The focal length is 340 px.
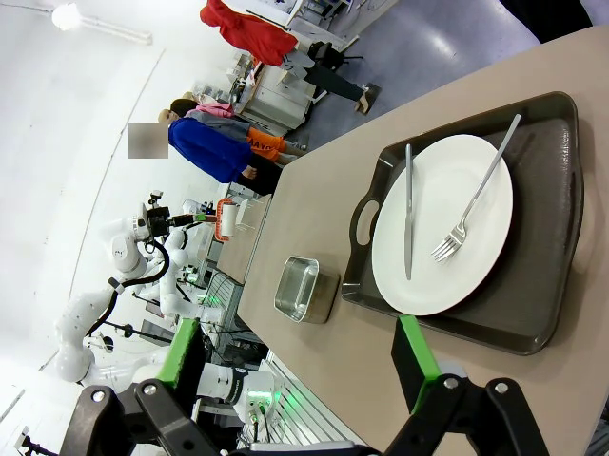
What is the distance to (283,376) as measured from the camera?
3.447 feet

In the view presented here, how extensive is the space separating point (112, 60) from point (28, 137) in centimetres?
163.2

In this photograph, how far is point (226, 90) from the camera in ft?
15.411

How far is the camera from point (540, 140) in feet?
1.095

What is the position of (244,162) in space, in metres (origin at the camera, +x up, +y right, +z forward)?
(0.525, -0.455, 2.498)

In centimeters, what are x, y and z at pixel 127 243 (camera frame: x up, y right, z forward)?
(-3.0, -53.3, 94.6)

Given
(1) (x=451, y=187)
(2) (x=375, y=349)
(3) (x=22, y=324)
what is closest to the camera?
(1) (x=451, y=187)

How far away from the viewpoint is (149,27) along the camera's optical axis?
4045 mm

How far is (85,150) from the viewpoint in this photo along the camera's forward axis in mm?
3923

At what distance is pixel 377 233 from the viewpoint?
21.97 inches

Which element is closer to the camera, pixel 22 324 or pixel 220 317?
pixel 220 317

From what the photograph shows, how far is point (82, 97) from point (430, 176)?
503.4cm

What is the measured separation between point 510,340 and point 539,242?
0.353 ft

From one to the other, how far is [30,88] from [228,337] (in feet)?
15.052

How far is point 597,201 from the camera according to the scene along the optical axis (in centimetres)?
25.5

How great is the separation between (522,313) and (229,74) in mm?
5188

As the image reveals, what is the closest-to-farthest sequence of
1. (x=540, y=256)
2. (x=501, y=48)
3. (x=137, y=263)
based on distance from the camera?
(x=540, y=256) → (x=137, y=263) → (x=501, y=48)

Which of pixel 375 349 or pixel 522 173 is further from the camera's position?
pixel 375 349

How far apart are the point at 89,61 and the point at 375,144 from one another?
502.9cm

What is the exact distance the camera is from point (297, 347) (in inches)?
28.54

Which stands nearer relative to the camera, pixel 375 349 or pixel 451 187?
pixel 451 187

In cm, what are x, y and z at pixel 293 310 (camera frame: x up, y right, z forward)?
(-17.4, -2.7, 77.5)

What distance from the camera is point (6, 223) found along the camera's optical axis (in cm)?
346.6
